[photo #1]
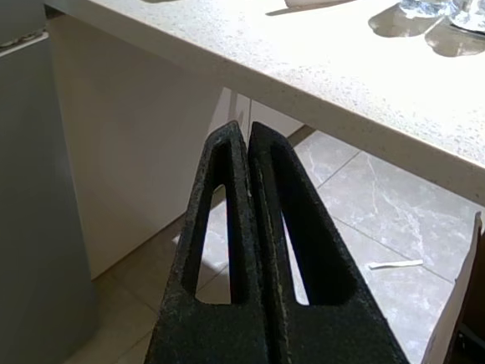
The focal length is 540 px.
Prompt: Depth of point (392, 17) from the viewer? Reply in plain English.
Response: Its depth is about 72.2 cm.

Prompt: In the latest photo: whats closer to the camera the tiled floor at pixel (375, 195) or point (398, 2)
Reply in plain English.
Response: Point (398, 2) is closer to the camera.

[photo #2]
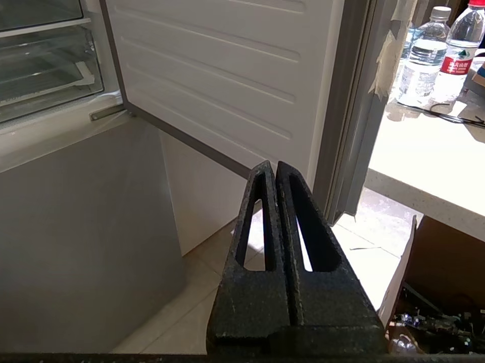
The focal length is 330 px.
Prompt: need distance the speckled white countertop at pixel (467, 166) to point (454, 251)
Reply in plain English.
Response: 71.6 cm

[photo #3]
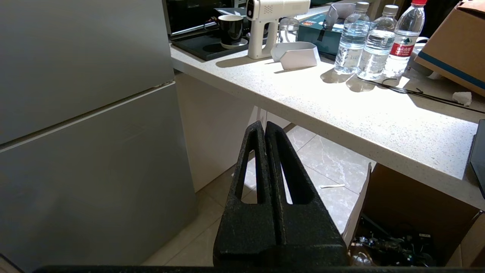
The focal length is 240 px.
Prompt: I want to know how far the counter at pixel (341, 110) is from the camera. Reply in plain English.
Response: 55.2 cm, roughly.

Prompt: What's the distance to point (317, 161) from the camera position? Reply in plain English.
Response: The depth is 159.0 cm.

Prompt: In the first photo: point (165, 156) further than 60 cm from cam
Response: yes

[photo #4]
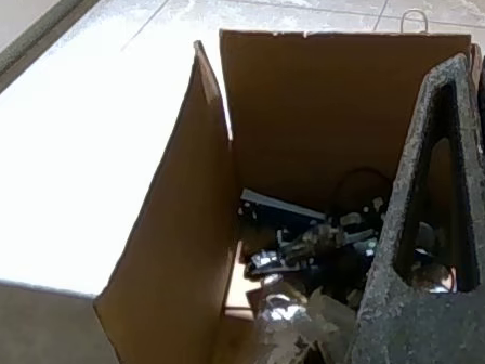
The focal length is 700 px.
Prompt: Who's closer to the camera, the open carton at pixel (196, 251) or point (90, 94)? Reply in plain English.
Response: Closer: the open carton at pixel (196, 251)

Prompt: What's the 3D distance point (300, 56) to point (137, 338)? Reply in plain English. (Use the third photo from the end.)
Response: That's roughly 107.6 cm.

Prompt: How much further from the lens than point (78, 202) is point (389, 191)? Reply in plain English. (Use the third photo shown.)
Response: Depth difference is 39.1 cm.

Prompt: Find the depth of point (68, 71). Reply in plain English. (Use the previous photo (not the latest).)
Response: That's 56.2 cm.

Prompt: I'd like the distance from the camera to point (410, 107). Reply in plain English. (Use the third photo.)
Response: About 56.3 cm from the camera.

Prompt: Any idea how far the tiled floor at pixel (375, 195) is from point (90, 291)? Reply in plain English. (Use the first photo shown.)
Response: Estimated: 92.4 cm.

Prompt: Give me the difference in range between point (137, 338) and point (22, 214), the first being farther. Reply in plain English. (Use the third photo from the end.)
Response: 42.8 cm, approximately.

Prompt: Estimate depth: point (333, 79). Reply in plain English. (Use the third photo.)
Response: Somewhere near 68.1 cm.

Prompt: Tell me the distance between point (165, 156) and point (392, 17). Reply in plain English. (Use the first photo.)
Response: About 70.1 cm, straight-line.

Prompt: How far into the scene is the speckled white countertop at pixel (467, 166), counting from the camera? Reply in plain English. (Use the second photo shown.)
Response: Depth: 50.9 cm.

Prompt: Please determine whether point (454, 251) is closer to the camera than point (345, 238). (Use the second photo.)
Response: yes

